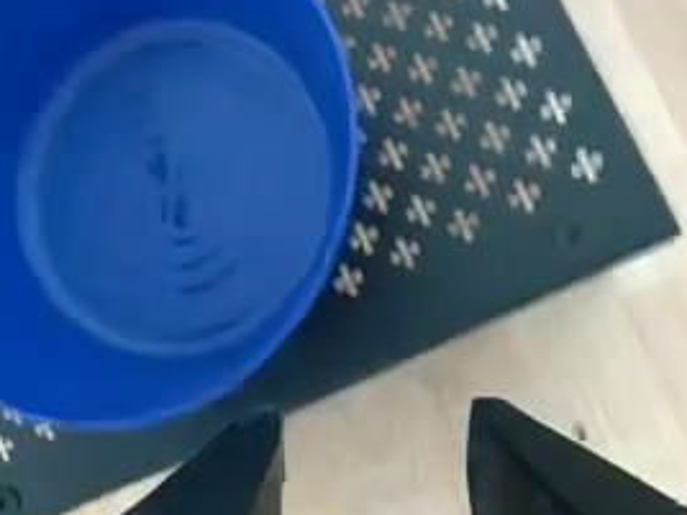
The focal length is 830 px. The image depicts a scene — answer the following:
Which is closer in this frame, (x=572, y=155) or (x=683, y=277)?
(x=572, y=155)

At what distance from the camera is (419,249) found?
0.685 ft

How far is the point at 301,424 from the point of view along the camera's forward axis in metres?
0.347

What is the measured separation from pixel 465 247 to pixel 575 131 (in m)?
0.038

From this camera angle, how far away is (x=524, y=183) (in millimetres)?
205

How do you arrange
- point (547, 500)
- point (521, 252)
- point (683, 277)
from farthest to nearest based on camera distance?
point (683, 277)
point (521, 252)
point (547, 500)

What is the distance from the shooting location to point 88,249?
21.6cm

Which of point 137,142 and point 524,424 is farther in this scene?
point 137,142

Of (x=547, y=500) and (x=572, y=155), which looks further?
(x=572, y=155)

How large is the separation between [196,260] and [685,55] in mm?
219

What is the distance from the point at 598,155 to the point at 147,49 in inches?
4.66

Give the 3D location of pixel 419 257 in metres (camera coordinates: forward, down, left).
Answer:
(0.209, 0.000, -0.019)

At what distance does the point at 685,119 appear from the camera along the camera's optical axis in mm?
323

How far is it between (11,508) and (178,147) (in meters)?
0.111

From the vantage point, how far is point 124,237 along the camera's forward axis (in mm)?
214

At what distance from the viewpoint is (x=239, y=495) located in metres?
0.073

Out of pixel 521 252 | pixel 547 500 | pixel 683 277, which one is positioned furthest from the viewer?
pixel 683 277

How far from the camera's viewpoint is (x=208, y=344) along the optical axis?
0.203 m

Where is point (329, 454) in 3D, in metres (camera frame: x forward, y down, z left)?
(0.342, 0.083, 0.006)

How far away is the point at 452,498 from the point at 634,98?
0.172 meters

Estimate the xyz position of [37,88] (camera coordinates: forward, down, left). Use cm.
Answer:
(21.4, -4.5, 8.1)

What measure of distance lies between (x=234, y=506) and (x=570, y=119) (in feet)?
0.517

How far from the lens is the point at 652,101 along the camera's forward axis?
0.326 meters
